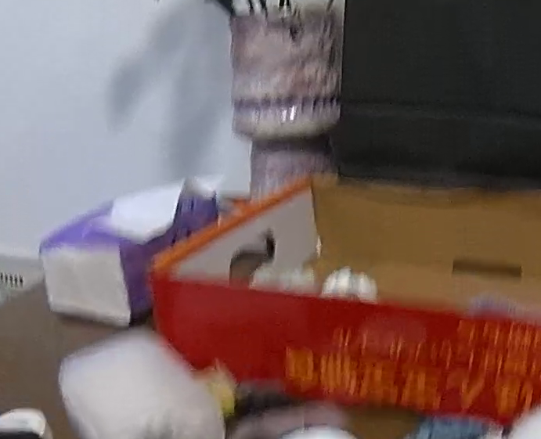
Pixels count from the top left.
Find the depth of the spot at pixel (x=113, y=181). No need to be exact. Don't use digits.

one hundred one centimetres

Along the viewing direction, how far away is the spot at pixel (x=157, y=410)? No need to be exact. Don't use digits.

twenty-six centimetres

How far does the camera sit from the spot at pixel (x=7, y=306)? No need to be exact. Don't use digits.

fifty-three centimetres

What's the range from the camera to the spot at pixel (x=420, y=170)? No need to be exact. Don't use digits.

fifty-nine centimetres

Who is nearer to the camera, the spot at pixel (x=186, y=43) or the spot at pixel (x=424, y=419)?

the spot at pixel (x=424, y=419)

